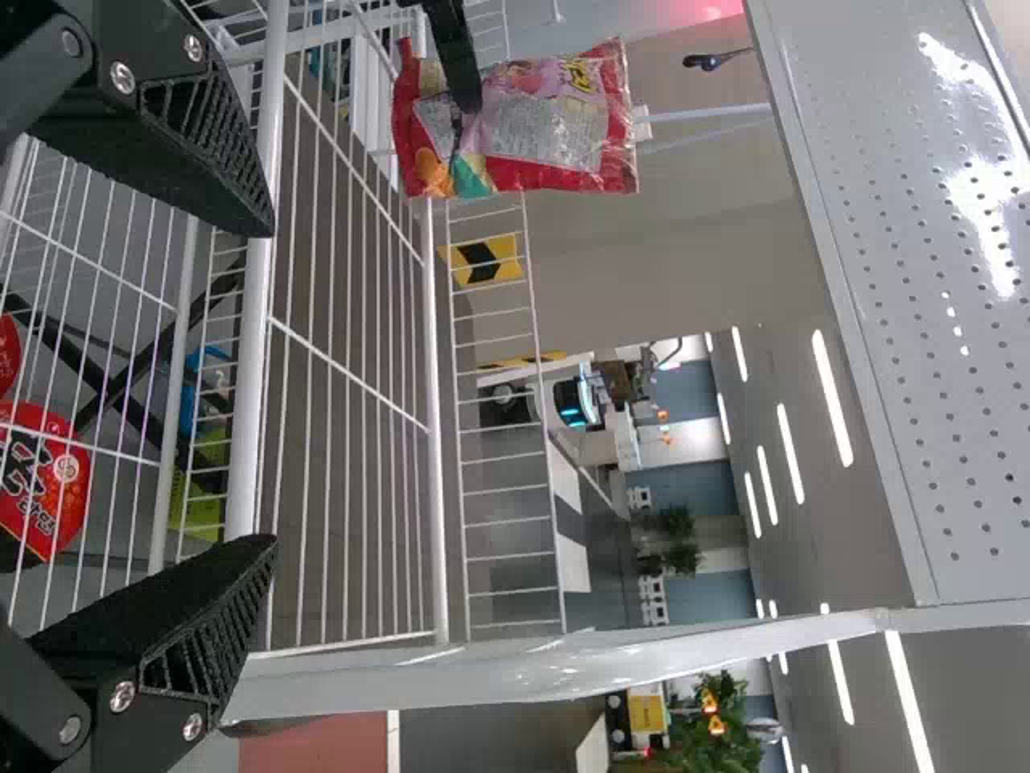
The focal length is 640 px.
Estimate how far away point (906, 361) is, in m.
0.48
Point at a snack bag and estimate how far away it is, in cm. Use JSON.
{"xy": [552, 128], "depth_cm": 53.5}
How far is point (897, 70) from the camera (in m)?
0.56
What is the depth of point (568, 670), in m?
0.23
